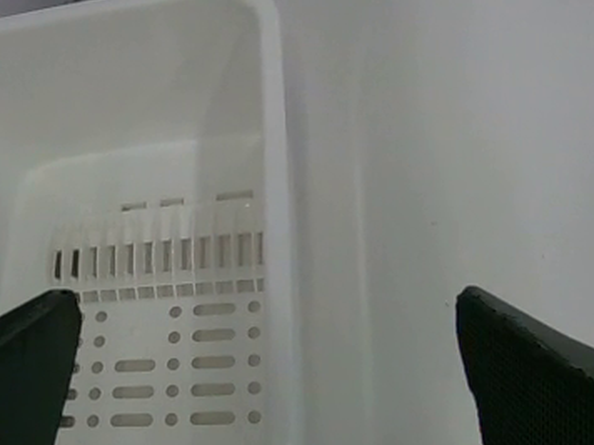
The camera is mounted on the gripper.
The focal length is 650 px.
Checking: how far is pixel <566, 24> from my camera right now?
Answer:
About 50.6 cm
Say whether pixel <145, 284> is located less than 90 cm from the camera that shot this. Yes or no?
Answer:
Yes
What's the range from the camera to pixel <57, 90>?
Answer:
About 44.2 cm
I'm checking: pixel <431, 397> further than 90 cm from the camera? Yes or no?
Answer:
No
